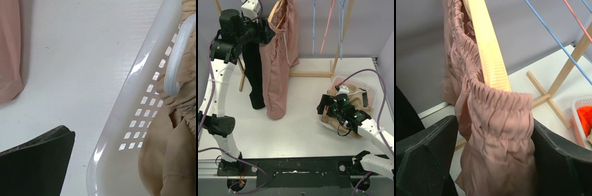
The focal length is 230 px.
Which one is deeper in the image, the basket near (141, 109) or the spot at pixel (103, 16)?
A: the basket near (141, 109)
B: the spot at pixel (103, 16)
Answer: B
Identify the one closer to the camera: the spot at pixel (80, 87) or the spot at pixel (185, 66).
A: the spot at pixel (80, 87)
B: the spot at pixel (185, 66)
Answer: B
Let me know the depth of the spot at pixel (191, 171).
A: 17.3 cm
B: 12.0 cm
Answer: B
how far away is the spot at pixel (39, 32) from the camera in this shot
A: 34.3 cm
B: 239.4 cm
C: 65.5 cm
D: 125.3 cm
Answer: A
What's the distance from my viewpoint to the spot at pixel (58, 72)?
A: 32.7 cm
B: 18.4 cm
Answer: A
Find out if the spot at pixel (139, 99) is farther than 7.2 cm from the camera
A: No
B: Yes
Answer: B
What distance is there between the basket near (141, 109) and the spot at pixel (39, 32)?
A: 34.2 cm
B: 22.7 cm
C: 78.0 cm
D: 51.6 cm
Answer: B
